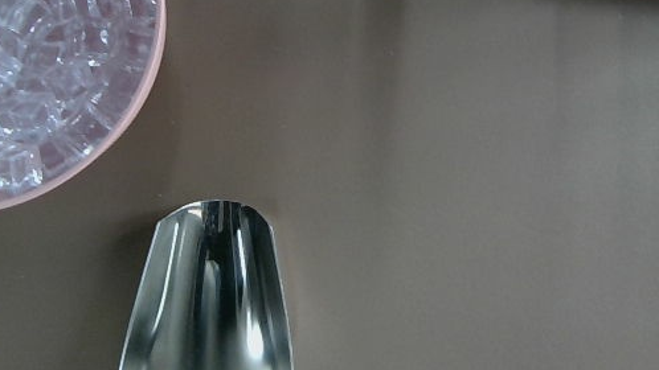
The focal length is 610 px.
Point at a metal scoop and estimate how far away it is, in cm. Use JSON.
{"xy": [207, 352], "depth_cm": 35.0}
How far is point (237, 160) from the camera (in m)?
0.39
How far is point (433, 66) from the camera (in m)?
0.39
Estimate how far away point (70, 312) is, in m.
0.38
